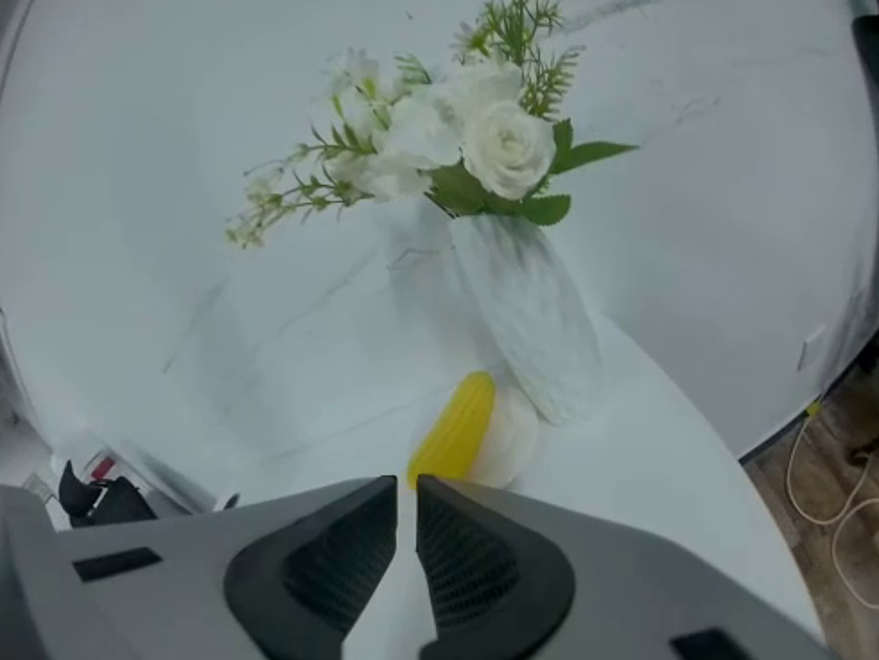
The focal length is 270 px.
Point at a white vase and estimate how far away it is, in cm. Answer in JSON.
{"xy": [530, 318], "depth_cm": 17.1}
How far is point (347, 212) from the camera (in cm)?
28.7
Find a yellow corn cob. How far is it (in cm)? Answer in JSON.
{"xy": [454, 425], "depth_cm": 27.3}
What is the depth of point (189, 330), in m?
0.407
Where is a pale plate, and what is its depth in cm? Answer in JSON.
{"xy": [526, 445], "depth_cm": 24.7}
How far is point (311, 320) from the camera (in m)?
0.367
